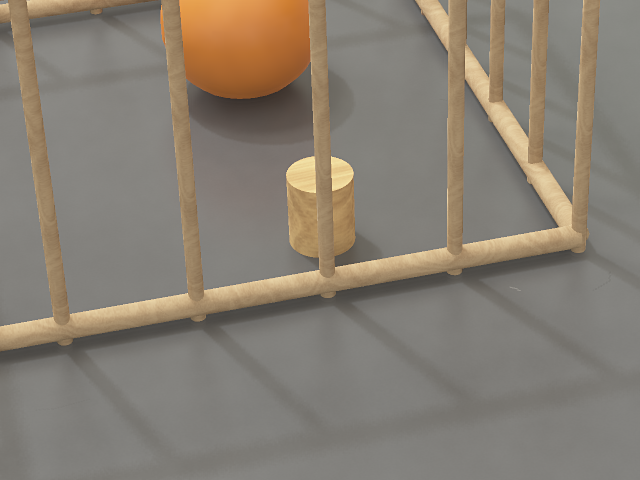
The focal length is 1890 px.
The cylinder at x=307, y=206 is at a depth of 29.1 inches.
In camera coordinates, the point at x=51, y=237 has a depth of 26.9 inches.
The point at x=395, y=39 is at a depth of 35.2 inches.
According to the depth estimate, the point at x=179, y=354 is 27.7 inches from the camera.
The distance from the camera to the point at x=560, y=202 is 29.9 inches.
